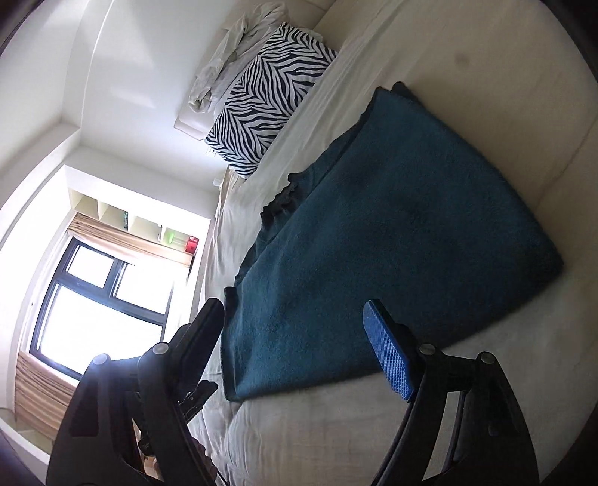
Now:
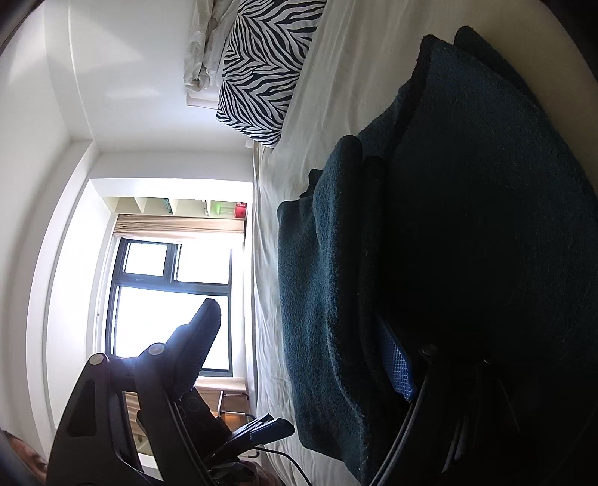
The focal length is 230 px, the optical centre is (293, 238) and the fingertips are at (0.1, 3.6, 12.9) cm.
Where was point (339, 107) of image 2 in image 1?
[320, 139]
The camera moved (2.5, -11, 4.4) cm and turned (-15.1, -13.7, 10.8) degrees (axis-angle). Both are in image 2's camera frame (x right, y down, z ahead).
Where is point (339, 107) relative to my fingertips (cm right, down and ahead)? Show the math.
In image 1: (320, 139)
Lens distortion: large, but it has little effect on this depth
With the camera's turn undone = (320, 139) rotated by (15.1, 13.7, -10.8) degrees = (358, 37)
Parallax in y = 37 − 107 = -70 px
Pixels from centre = 37 − 238 = -201 px
Depth = (focal length × move down − pixels from centre × move ahead) / parallax = (230 × (-11) − (-201) × 4.4) / (-70) = (-2530 − (-884.4)) / (-70) = -1645.6 / (-70) = 23.5 cm
Right of the camera ≈ 5.5 cm
Down from the camera ≈ -15.4 cm
From the fingertips = (right, down, depth) − fingertips = (5.5, -15.4, 23.5) − (0.1, 3.6, 12.9) = (5.4, -19.0, 10.6) cm
Would the fingertips close on that exact spot? no
